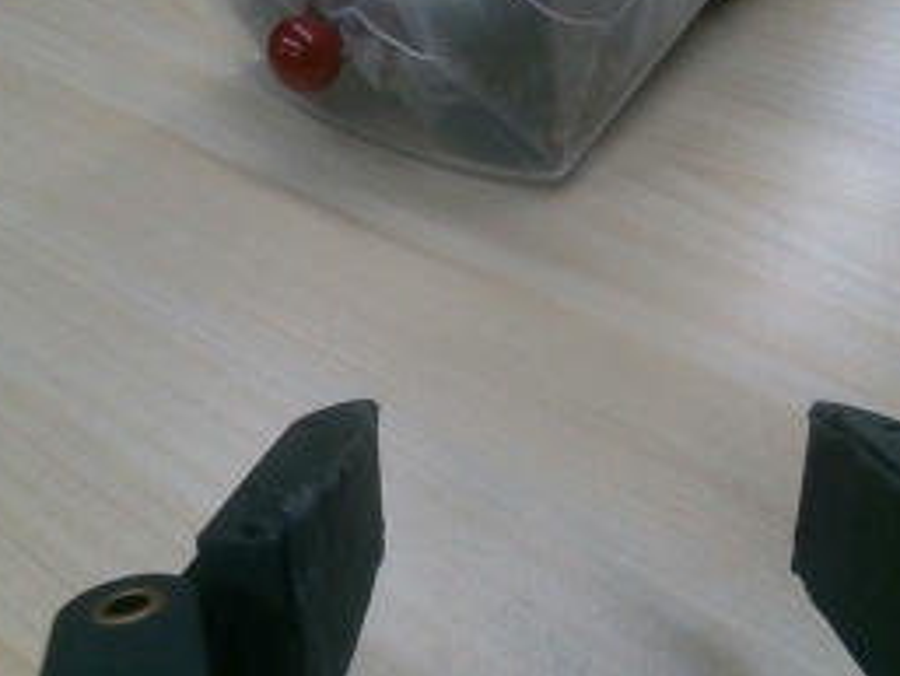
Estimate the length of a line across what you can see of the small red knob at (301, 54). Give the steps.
Actual size: about 1.7 cm
Edge pixels: (267, 54), (341, 54)
Size in pixels = 341 - 267 = 74 px
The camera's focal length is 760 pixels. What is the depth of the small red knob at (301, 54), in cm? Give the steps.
Depth = focal length * actual size / size in pixels = 760 * 1.7 / 74 = 17.5 cm
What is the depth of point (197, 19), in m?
0.257
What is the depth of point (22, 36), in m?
0.252
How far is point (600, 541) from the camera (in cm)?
13.8
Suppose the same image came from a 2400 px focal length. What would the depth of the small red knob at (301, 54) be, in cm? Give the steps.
Depth = focal length * actual size / size in pixels = 2400 * 1.7 / 74 = 55.1 cm
